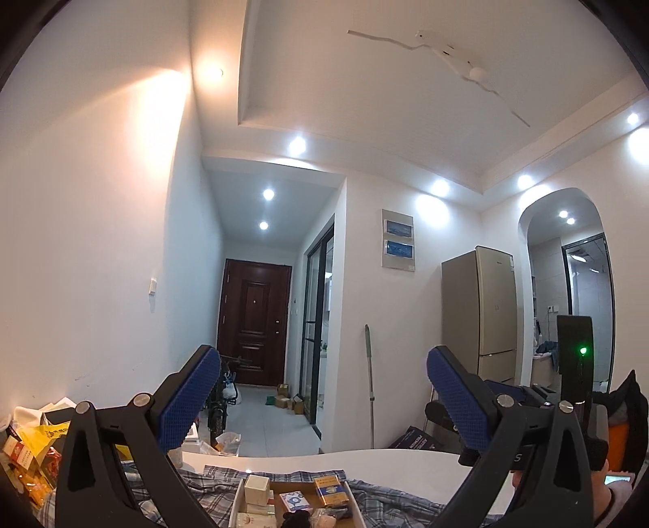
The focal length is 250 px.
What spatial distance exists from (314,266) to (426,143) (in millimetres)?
2033

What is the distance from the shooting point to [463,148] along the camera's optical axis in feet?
5.67

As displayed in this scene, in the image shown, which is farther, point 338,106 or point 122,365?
point 338,106

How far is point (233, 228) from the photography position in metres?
3.51

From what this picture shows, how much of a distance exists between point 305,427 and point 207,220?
2.47m

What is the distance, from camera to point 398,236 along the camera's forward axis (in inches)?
78.68

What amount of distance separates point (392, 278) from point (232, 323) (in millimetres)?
3038

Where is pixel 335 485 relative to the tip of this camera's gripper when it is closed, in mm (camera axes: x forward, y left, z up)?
(255, -24, -411)

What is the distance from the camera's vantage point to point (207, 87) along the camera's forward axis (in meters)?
1.12

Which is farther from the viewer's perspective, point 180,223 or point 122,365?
point 180,223

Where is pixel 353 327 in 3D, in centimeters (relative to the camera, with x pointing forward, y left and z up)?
(174.2, -21.2, -38.0)

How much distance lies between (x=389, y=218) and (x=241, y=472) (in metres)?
1.98

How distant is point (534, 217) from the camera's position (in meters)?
2.10

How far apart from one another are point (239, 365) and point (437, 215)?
3640 mm

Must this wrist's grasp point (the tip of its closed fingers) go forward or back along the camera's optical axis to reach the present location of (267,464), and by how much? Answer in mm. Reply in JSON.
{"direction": "forward", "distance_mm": 406}

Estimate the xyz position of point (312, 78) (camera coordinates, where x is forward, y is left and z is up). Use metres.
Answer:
(1.247, 0.075, 1.264)

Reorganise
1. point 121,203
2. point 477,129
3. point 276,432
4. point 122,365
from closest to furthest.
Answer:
point 121,203
point 122,365
point 477,129
point 276,432

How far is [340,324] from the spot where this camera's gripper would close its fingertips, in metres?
1.64

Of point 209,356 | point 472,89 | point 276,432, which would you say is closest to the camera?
point 209,356

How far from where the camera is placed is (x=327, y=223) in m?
2.50

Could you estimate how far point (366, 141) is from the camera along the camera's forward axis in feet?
5.74

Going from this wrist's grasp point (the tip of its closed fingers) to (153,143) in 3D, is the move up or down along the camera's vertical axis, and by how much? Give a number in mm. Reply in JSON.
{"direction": "up", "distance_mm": 672}

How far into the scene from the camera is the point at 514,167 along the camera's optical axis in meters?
1.64

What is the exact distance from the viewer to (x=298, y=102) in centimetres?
145.7

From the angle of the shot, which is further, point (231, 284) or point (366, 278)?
point (231, 284)

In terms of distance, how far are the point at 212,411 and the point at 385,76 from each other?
108.58 inches

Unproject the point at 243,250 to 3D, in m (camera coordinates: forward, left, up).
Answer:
(4.233, 1.419, 0.416)
